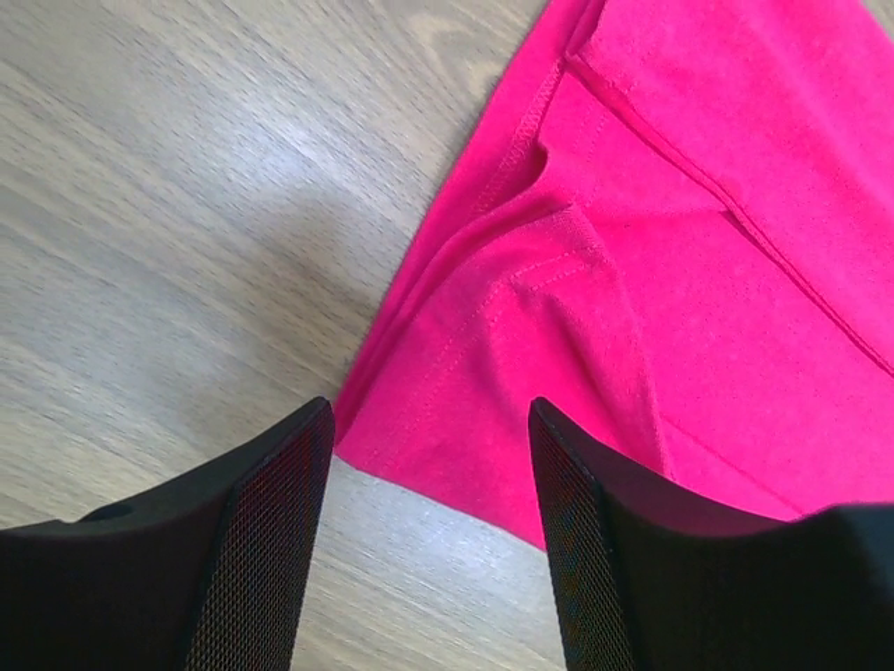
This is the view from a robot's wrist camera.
[request] If you want to line up with the pink cloth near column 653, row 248, is it a left or a right move?
(A) right (B) left
[reply] A
[request] How far forward until the jaws are level with the pink cloth?
(A) 157 millimeters (B) 610 millimeters (C) 79 millimeters (D) 309 millimeters
[reply] C
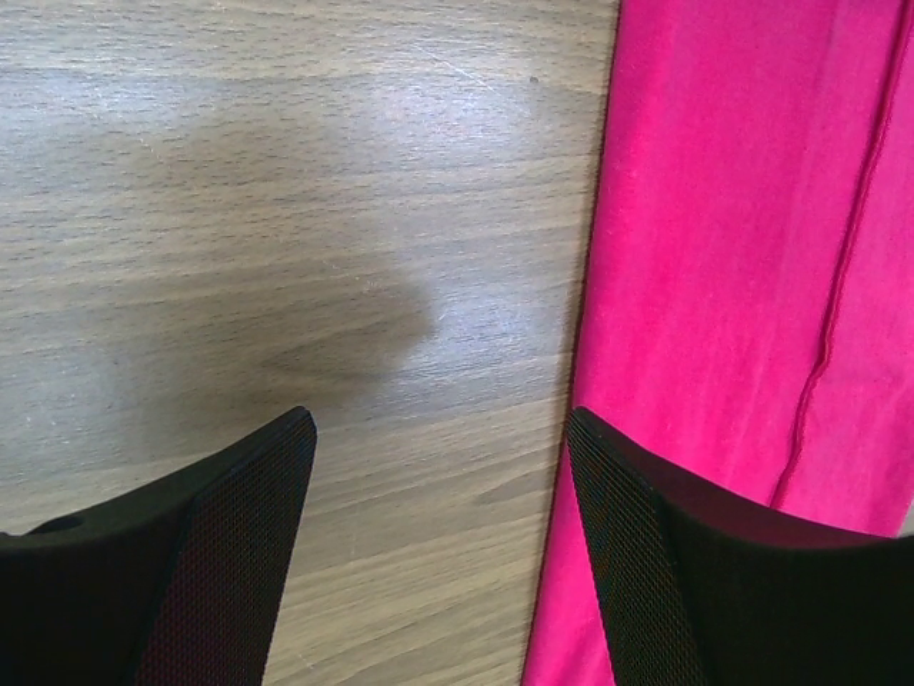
[request] If you want to line up with the pink cloth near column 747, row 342, is it a left or a right move?
(A) left (B) right
[reply] B
[request] How far forward until the jaws are level with the pink cloth?
(A) 79 millimeters (B) 144 millimeters (C) 263 millimeters (D) 478 millimeters
[reply] A
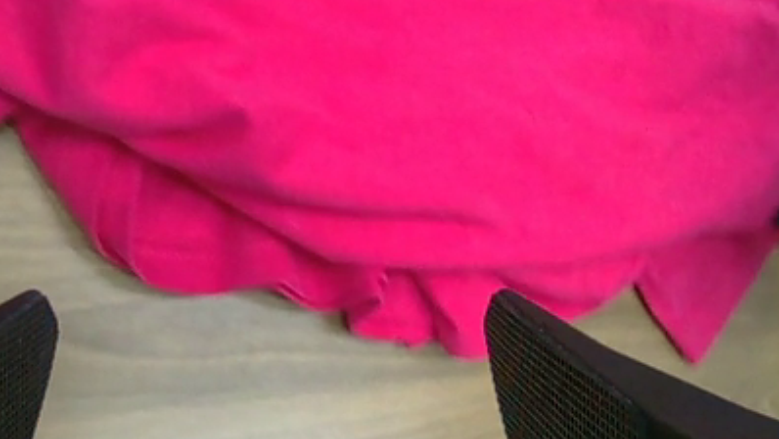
[request] If you want to line up with the pink cloth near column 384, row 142, is it a left or a right move?
(A) left (B) right
[reply] B
[request] How far forward until the jaws are level with the pink cloth?
(A) 458 millimeters (B) 294 millimeters (C) 121 millimeters (D) 189 millimeters
[reply] C
